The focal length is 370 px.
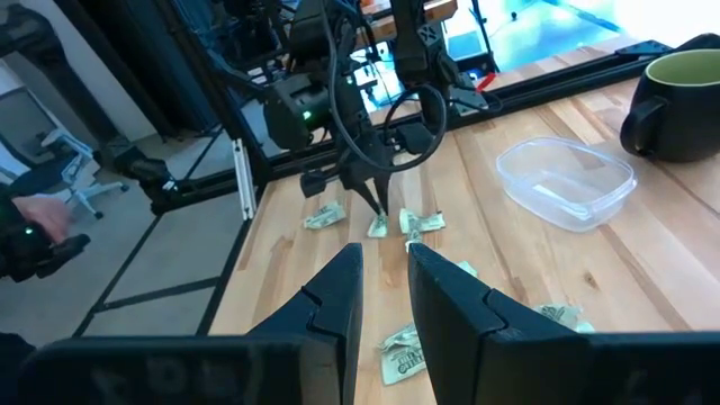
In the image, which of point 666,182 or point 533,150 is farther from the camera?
point 533,150

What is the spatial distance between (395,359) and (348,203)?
0.287m

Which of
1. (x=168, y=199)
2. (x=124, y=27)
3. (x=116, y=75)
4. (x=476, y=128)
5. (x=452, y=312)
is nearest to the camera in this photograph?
(x=452, y=312)

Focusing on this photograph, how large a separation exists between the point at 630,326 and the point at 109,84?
4665 mm

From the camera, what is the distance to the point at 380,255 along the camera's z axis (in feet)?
1.566

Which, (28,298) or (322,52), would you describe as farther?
(28,298)

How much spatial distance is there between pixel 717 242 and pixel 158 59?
4131mm

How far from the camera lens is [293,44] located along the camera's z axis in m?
0.434

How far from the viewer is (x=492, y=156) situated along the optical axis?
0.562 metres

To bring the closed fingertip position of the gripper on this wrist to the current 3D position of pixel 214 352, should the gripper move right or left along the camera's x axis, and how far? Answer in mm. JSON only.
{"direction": "left", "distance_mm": 24}

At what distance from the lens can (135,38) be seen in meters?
3.424

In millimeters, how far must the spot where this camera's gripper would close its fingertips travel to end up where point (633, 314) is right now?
321

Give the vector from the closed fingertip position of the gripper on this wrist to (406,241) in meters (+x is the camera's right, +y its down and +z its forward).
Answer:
(0.054, 0.035, 0.373)

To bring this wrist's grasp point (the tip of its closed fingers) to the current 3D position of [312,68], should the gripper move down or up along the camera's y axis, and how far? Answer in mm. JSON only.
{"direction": "up", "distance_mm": 172}

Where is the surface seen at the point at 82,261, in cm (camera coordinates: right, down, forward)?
(-201.3, 45.1, 265.6)

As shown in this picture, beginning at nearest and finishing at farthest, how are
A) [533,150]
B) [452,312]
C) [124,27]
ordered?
[452,312], [533,150], [124,27]

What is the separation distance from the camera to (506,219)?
1.481ft

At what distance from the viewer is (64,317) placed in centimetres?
215.0

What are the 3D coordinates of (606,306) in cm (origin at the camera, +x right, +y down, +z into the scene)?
(22.7, 9.7, 32.9)

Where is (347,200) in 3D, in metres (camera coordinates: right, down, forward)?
(-0.017, 0.001, 0.600)

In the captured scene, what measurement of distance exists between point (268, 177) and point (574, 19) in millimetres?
3459

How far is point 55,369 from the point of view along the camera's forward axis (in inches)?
1.32

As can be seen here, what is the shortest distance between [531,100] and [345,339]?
67.1cm

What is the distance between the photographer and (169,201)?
79.4cm

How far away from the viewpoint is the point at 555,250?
1.293ft

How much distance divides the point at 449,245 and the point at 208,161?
3.209 m

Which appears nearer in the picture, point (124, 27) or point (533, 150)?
point (533, 150)
